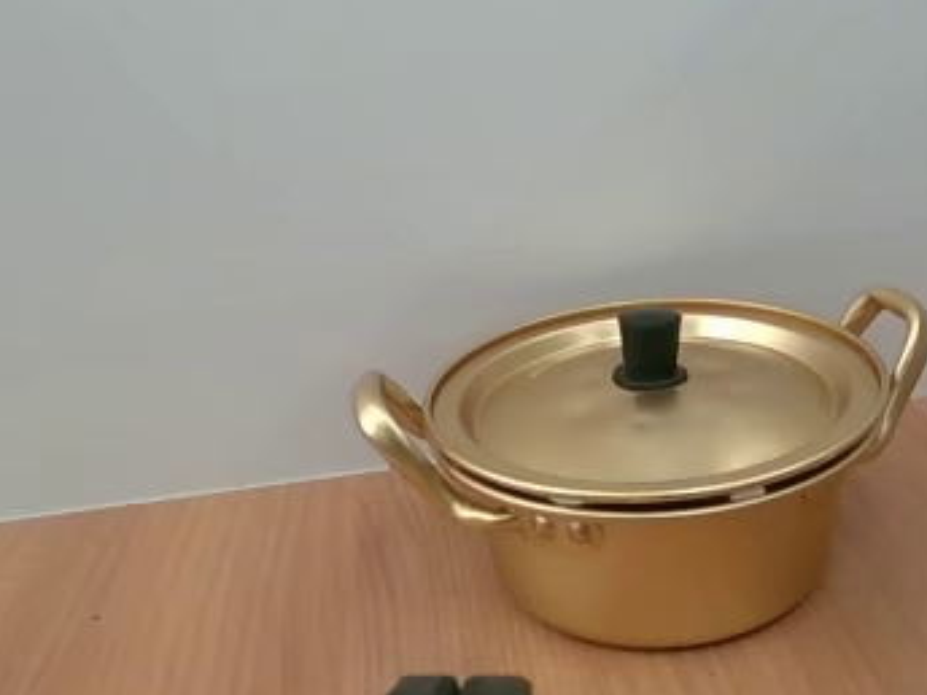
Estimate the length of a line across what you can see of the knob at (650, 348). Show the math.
True size ~ 2.9 cm
Edge pixels: (650, 308), (650, 389)
Size in the image = 389 - 308 = 81 px
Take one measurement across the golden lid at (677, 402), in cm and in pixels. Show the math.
True size ~ 16.5 cm
Edge pixels: (429, 402), (885, 402)
Size in the image = 885 - 429 = 456 px
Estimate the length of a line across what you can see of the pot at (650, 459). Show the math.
True size ~ 12.2 cm
Edge pixels: (639, 306), (660, 648)
Size in the image = sqrt((660 - 639)**2 + (648 - 306)**2) = 343 px
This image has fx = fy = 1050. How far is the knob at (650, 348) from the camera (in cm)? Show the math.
Distance = focal length * true size / size in the image = 1050 * 2.9 / 81 = 37.6 cm
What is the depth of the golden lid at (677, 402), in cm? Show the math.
Distance = focal length * true size / size in the image = 1050 * 16.5 / 456 = 38.0 cm
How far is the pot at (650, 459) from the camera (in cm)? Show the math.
Distance = focal length * true size / size in the image = 1050 * 12.2 / 343 = 37.3 cm
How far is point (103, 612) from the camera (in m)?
0.421
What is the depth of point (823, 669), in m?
0.355
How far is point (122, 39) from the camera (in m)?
0.407
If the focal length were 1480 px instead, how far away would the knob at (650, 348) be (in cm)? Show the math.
Distance = focal length * true size / size in the image = 1480 * 2.9 / 81 = 53.0 cm
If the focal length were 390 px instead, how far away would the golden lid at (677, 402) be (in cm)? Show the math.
Distance = focal length * true size / size in the image = 390 * 16.5 / 456 = 14.1 cm
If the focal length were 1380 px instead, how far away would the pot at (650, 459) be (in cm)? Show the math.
Distance = focal length * true size / size in the image = 1380 * 12.2 / 343 = 49.1 cm
